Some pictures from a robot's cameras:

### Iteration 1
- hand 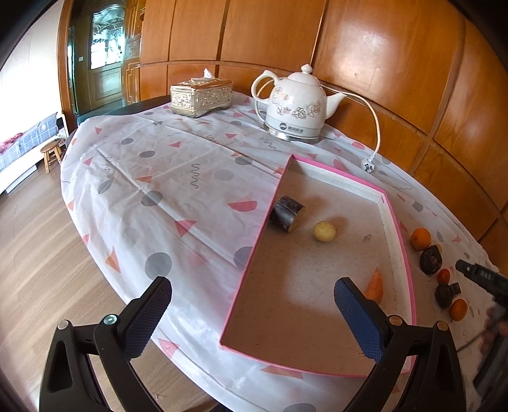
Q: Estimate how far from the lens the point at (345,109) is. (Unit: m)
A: 0.444 m.
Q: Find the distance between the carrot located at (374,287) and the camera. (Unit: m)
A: 0.169 m.
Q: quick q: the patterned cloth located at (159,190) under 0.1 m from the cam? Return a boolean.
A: False

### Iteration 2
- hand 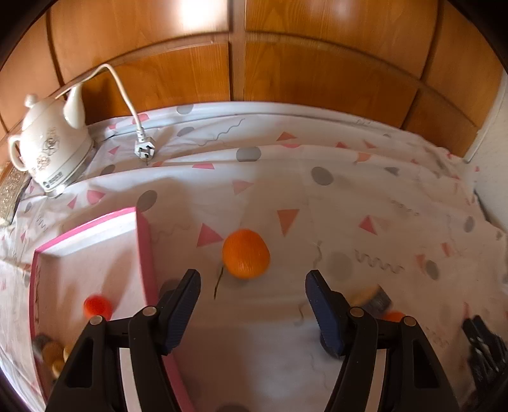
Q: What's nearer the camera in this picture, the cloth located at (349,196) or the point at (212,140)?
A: The cloth located at (349,196).
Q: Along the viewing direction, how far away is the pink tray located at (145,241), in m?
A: 0.160 m.
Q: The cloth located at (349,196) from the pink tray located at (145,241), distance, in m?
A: 0.238 m.
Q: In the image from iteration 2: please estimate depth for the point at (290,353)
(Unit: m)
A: 0.131 m.
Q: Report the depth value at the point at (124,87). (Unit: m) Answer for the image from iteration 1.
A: 1.653 m.
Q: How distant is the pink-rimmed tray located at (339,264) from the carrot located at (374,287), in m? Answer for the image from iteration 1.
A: 0.052 m.
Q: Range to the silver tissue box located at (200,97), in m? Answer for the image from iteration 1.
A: 0.446 m.
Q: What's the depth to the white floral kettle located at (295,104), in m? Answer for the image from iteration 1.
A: 0.373 m.
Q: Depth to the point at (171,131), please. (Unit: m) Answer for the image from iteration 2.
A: 0.290 m.
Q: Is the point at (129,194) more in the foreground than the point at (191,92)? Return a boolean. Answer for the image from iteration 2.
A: True
